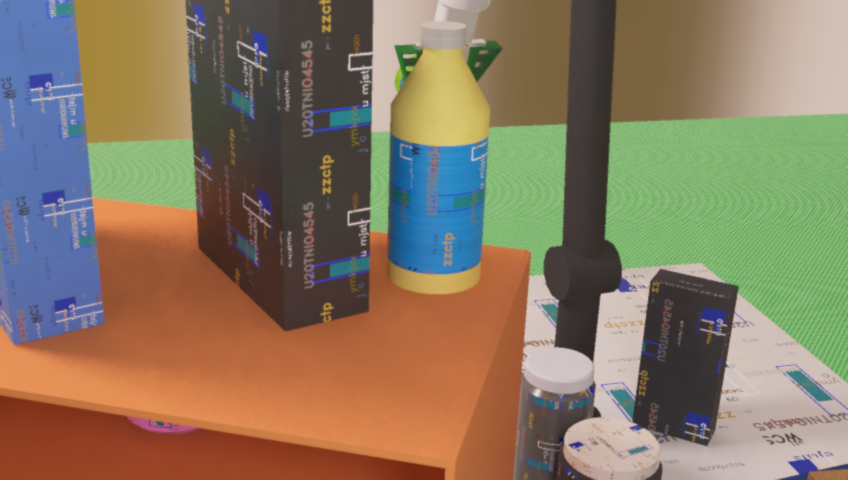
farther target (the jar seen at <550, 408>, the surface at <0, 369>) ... the jar seen at <550, 408>
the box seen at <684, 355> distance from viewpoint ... 1049 mm
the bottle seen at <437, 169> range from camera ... 695 mm
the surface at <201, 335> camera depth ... 662 mm
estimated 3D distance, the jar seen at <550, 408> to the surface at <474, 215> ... 277 mm
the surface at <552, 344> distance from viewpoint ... 1266 mm
